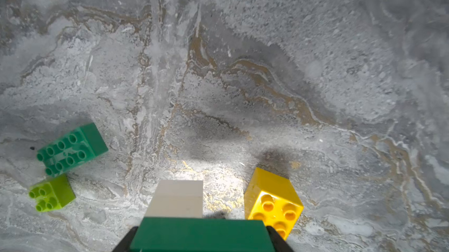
[request] If pixels are streamed from the bottom row upward, does the yellow brick located at (273, 205) arrive after the dark-green rectangular plastic brick located at (81, 145)? Return JSON.
[reply] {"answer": "no"}
[request] If the dark-green rectangular plastic brick located at (81, 145) and the yellow brick located at (273, 205) traded places in a tray, with the dark-green rectangular plastic brick located at (81, 145) moving to where the yellow brick located at (273, 205) is, which way in the image would the dark-green rectangular plastic brick located at (81, 145) move, right or left? Return JSON.
[reply] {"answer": "right"}
[request] Which way must the camera pan, left or right, for the dark-green rectangular plastic brick located at (81, 145) to arrive at the middle of the frame? Return JSON.
[reply] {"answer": "left"}
[request] In OpenGL-style texture coordinates with v = 0 at the bottom of the image, which has the greater v, the yellow brick located at (273, 205) or the dark-green rectangular plastic brick located at (81, 145)? Return JSON.
[reply] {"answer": "the dark-green rectangular plastic brick"}
